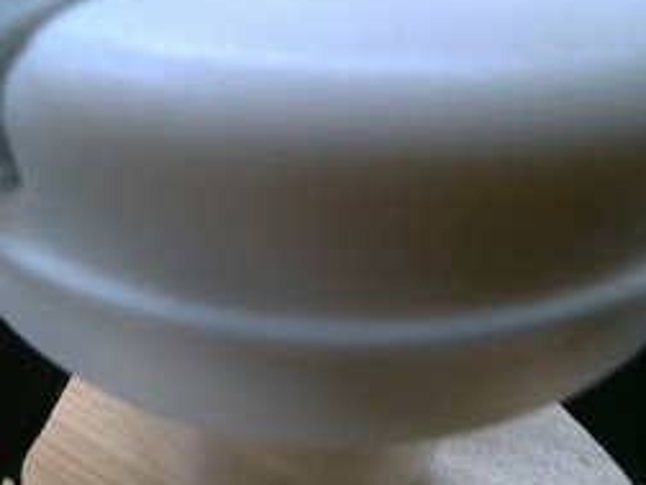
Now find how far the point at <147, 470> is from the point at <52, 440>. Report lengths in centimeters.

Looks like 2.4 centimeters.

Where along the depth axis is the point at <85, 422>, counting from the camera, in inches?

The camera is 5.0 inches from the point at <85, 422>.

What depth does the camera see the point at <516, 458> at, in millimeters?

About 131 millimeters.

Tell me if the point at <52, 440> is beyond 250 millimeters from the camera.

no

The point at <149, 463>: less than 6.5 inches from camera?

yes

